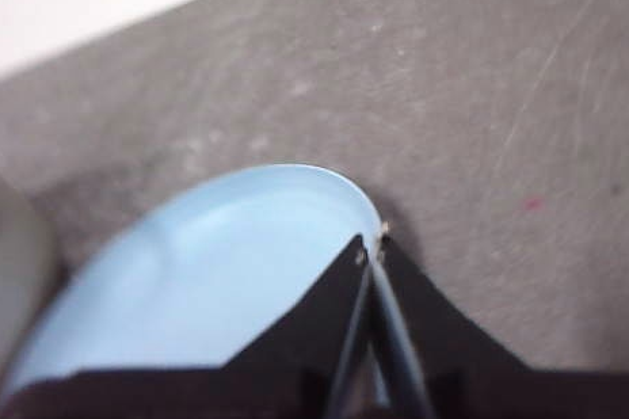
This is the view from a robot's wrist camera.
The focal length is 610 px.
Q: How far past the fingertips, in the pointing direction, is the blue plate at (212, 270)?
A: 7 in.
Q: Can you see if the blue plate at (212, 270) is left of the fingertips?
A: Yes.
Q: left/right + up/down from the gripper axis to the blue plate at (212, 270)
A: 3 in left and 5 in down.
